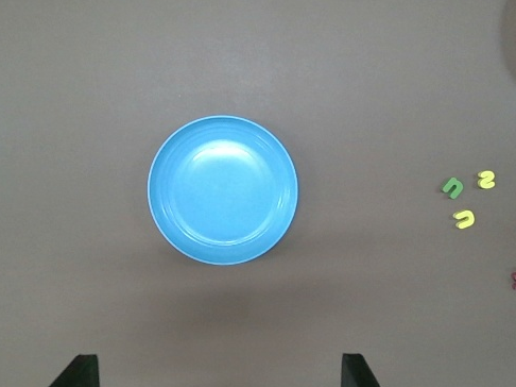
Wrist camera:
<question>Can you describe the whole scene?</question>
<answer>A shiny blue plate sits on a plain grey surface, seen from above. Small green and yellow pieces that look like letters or numbers lie to its right, with a bit of something red at the right edge. Two dark gripper fingers poke in at the bottom of the view.</answer>
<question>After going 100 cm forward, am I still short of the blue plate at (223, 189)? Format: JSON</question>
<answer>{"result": false}</answer>
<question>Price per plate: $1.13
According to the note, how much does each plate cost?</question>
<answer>Each plate costs $1.13.</answer>
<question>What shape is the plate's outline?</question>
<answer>Round</answer>
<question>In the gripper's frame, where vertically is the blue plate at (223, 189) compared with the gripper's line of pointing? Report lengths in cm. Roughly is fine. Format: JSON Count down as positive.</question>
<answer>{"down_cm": -5}</answer>
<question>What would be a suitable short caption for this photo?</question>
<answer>Tabletop with plate and small letters</answer>
